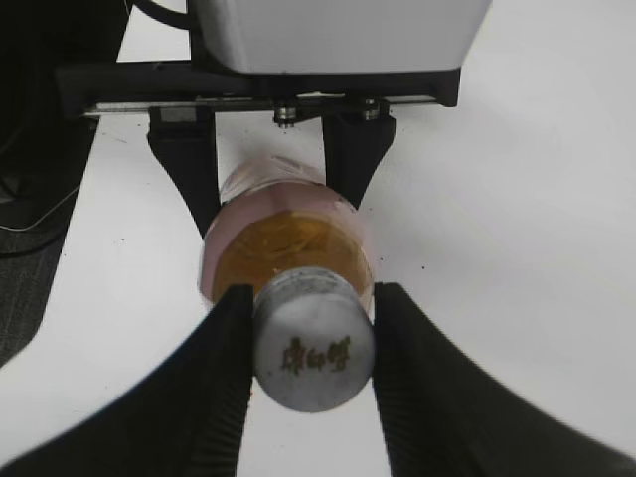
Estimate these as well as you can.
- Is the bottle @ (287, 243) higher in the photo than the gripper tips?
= yes
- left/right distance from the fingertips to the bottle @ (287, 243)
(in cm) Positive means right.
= -0.8
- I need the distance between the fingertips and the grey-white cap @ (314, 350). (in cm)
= 1.5
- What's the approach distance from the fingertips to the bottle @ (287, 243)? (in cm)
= 2.7
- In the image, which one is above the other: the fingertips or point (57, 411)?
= the fingertips
